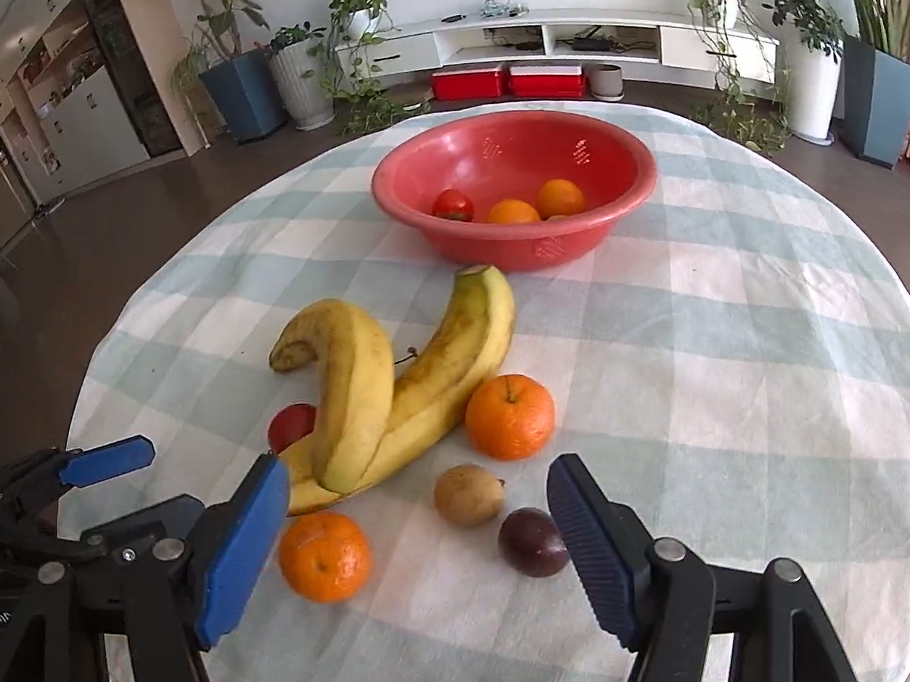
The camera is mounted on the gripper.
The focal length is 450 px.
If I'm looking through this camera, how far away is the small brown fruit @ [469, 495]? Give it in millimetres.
165 mm.
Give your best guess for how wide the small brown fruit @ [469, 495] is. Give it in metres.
0.029 m.
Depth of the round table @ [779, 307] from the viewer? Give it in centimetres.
20.4 cm.
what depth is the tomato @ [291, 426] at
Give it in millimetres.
202 mm.
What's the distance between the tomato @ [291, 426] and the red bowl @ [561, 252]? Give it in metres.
0.176 m.
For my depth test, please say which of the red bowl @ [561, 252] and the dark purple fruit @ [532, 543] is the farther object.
The red bowl.
